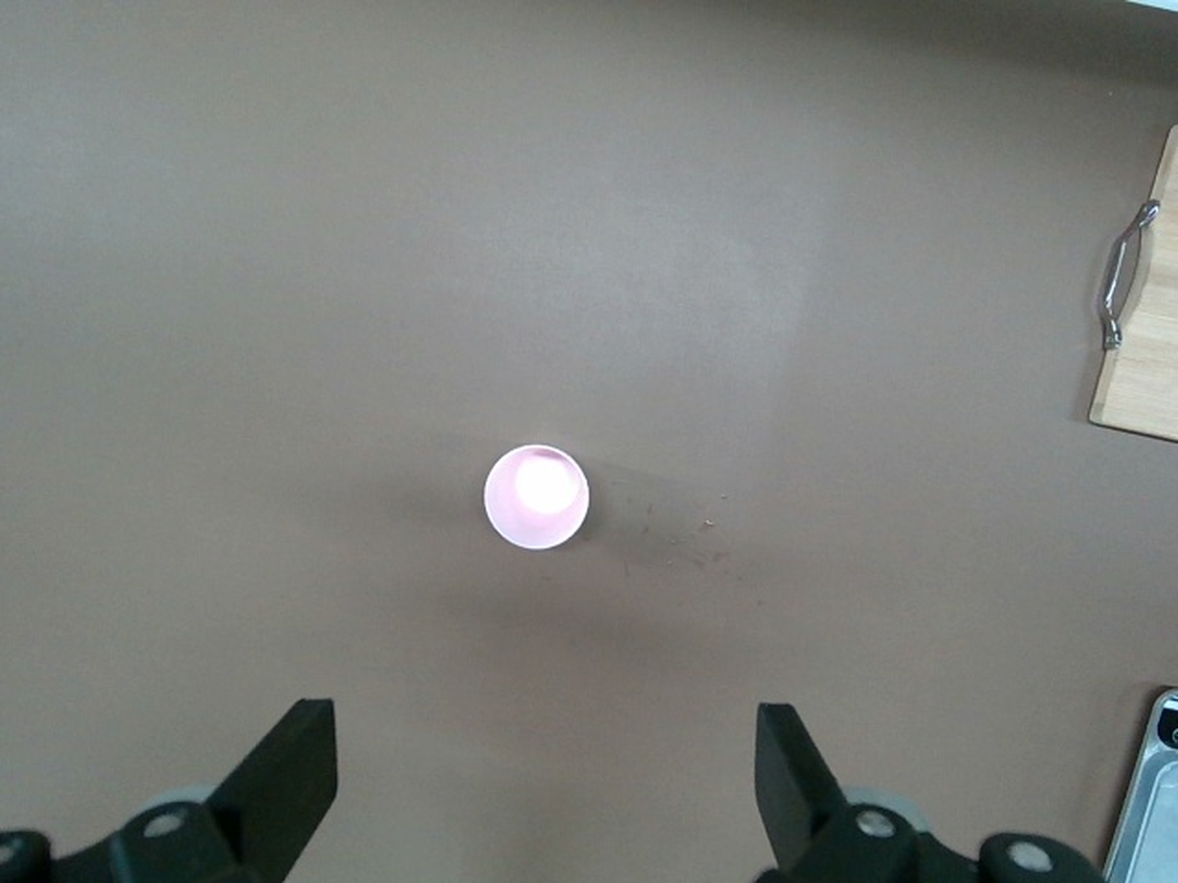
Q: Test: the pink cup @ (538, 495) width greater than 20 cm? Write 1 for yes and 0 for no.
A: 0
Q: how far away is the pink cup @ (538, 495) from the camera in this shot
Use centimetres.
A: 59.5 cm
